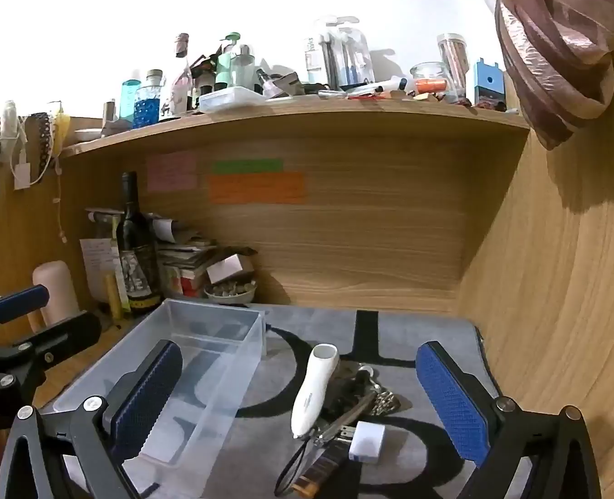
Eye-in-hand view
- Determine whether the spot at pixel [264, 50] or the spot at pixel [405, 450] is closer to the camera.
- the spot at pixel [405, 450]
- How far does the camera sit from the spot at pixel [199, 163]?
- ~56.0 cm
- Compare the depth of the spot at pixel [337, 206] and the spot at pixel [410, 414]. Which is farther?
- the spot at pixel [337, 206]
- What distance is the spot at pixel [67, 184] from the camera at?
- ~41.2 cm
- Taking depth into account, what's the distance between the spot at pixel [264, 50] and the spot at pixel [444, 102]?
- ~40.3 cm
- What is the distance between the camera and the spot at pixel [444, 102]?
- ~28.4 cm
